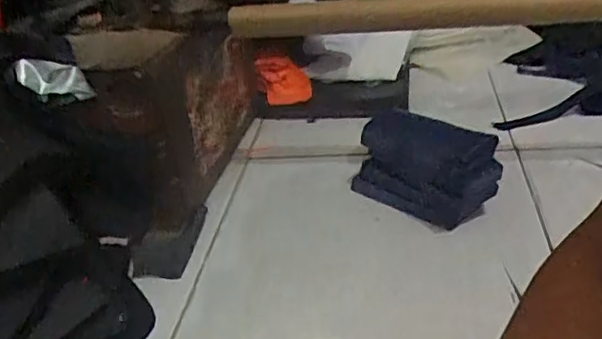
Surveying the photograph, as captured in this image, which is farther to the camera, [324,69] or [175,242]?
[324,69]

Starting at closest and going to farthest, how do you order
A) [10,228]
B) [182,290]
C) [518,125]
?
1. [10,228]
2. [182,290]
3. [518,125]

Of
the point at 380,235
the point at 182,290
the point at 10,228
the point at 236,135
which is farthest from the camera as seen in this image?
the point at 236,135

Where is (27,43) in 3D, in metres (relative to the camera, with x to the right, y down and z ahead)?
(-0.296, -0.137, 0.644)

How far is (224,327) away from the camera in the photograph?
632 mm

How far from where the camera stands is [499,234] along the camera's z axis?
73.5 cm

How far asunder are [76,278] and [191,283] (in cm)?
17.3

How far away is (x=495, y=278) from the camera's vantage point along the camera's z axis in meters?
0.700

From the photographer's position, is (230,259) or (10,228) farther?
(230,259)

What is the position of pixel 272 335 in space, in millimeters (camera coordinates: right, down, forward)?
(-30, 173, 619)

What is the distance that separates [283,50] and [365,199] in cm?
35.9

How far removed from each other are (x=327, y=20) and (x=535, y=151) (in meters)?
0.372

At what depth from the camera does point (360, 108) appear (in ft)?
3.484

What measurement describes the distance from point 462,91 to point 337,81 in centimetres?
26.1

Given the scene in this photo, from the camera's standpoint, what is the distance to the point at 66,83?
62.0 cm

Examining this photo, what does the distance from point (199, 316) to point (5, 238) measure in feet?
0.755

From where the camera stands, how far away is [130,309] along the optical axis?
0.596 metres

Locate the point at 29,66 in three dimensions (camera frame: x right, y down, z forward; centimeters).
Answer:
(-27.7, -10.5, 60.8)

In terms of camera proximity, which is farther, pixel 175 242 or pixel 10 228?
pixel 175 242

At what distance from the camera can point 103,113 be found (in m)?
0.667

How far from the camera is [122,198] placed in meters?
0.717

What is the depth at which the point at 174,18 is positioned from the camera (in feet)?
2.617

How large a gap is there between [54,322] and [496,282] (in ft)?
1.565
